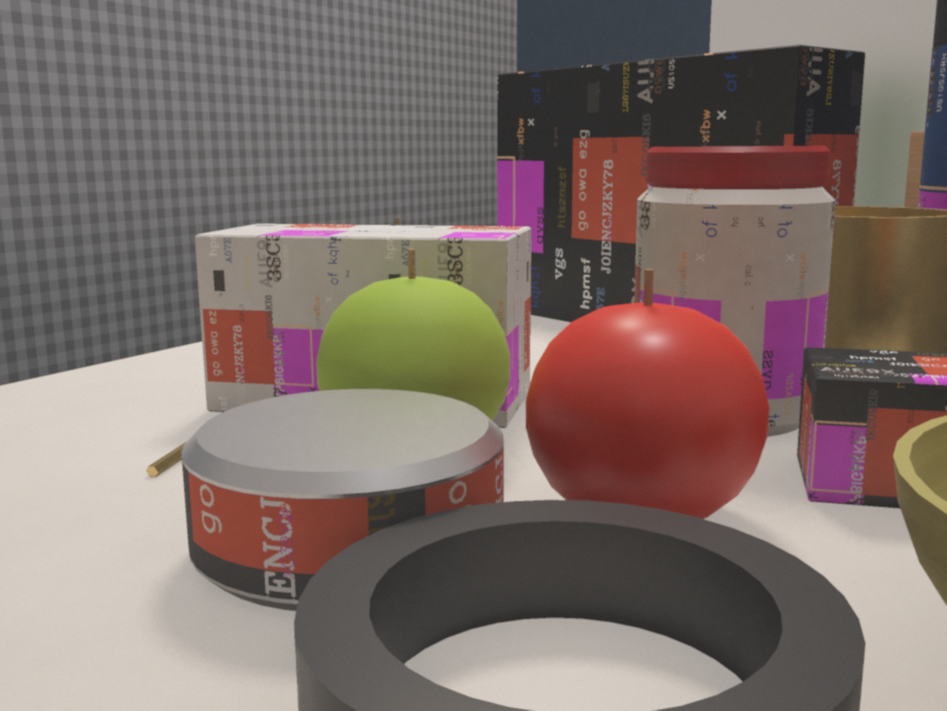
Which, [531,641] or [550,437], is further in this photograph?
[550,437]

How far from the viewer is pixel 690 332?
0.830 ft

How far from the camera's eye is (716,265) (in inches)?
13.41

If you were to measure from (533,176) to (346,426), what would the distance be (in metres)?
0.382

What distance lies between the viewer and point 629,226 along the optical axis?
54.8 centimetres

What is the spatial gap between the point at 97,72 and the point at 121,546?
0.512m

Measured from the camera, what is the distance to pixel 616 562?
216 millimetres

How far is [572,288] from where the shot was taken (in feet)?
1.939

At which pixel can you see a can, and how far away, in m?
(326, 480), 0.216 m

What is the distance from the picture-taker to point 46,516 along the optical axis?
0.939 feet

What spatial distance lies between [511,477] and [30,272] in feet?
1.536

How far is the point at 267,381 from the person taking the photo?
39.0 centimetres

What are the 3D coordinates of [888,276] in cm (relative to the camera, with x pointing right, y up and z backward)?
(17.4, 3.3, -39.8)

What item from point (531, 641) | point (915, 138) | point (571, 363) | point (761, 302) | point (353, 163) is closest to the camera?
point (531, 641)

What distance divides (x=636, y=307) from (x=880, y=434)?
86mm

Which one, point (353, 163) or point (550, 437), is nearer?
point (550, 437)

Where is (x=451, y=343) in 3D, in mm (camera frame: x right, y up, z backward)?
(-7, 4, -308)

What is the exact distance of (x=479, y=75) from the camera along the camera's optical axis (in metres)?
1.083
